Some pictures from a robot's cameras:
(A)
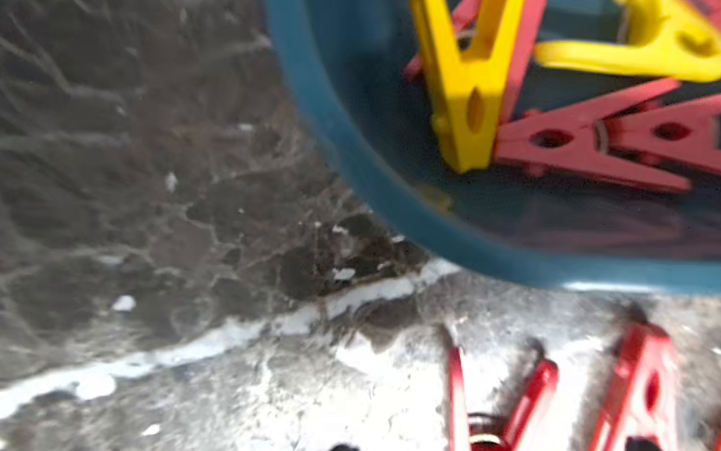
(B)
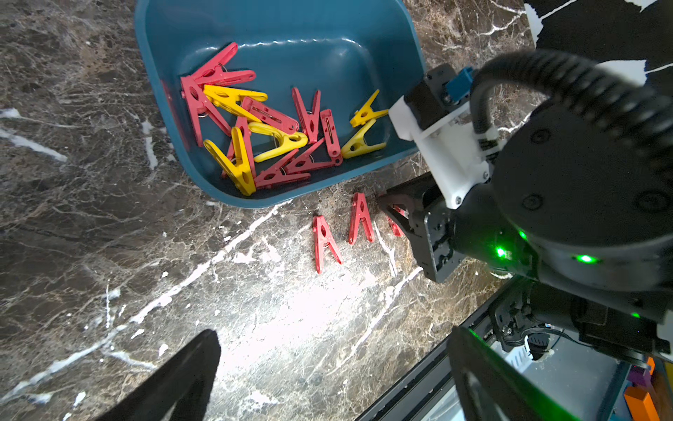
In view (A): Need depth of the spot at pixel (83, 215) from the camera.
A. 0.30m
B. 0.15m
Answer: B.
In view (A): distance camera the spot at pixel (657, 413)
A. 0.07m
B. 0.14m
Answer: B.
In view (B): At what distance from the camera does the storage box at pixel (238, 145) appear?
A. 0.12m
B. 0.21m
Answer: B.
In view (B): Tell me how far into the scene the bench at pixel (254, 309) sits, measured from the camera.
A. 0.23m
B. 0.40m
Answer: A.
